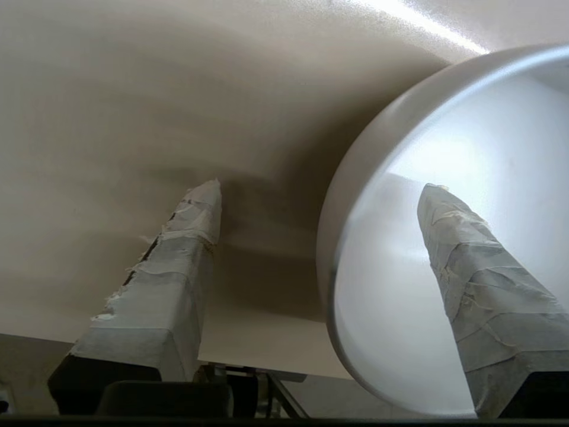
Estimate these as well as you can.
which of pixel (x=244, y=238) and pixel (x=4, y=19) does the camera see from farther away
pixel (x=244, y=238)
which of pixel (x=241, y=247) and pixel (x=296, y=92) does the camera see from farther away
pixel (x=241, y=247)
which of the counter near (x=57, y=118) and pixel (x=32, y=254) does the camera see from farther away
pixel (x=32, y=254)
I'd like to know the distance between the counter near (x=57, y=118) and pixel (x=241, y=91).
6.6 centimeters
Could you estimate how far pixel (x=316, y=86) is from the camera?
14.6 centimeters
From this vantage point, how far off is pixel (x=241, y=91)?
14.3 centimeters
